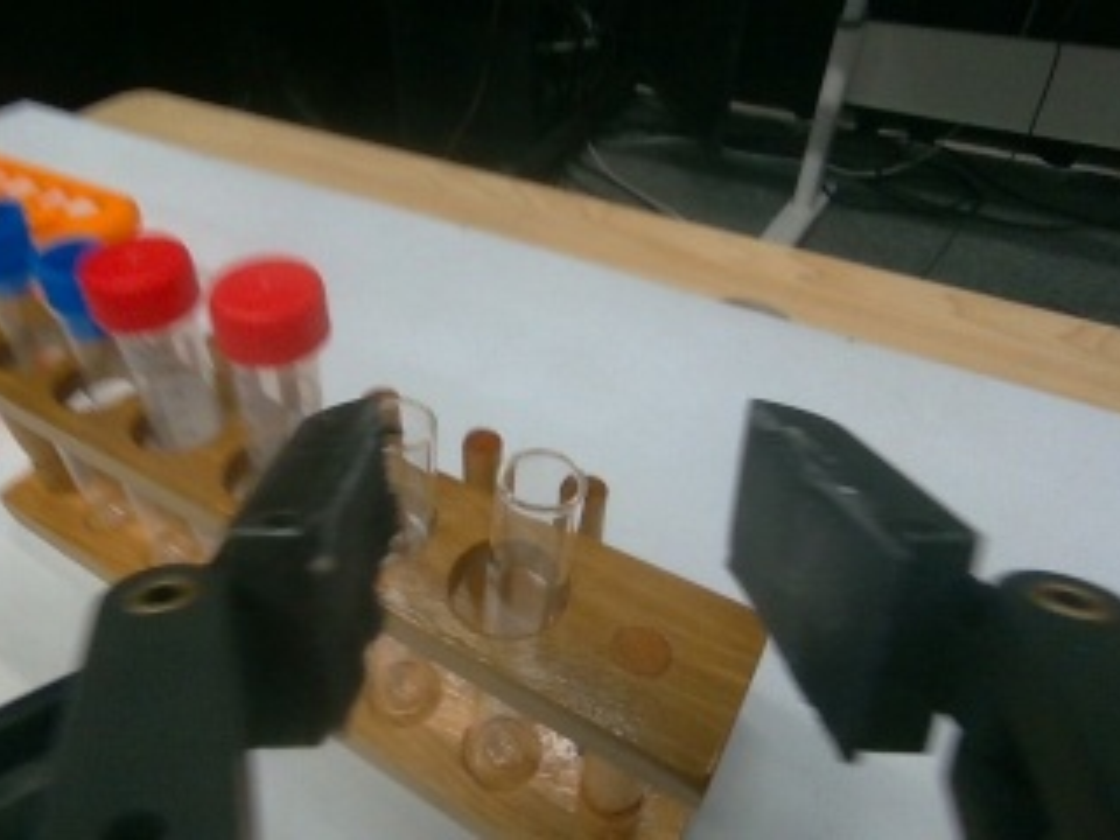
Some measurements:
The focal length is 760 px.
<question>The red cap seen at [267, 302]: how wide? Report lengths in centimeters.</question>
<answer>Probably around 2.0 cm.</answer>
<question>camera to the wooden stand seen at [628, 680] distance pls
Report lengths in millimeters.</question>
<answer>That's 127 mm.</answer>
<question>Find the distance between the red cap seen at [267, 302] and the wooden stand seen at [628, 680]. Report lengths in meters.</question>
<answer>It's about 0.089 m.</answer>
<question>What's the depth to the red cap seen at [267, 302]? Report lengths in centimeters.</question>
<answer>13.2 cm.</answer>
